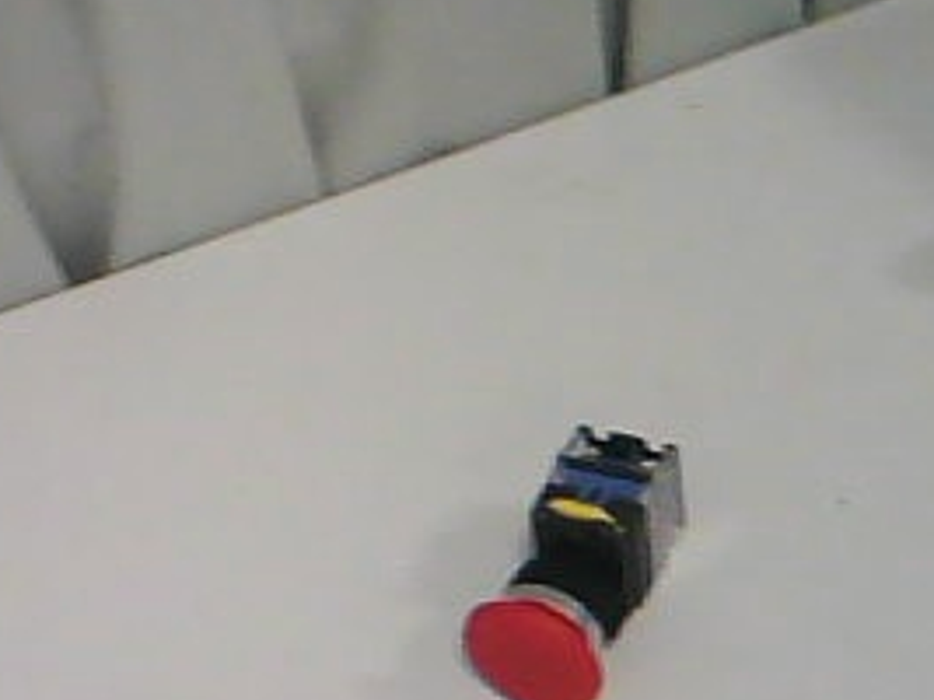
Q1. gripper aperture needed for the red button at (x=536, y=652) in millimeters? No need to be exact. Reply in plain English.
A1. Probably around 36 mm.

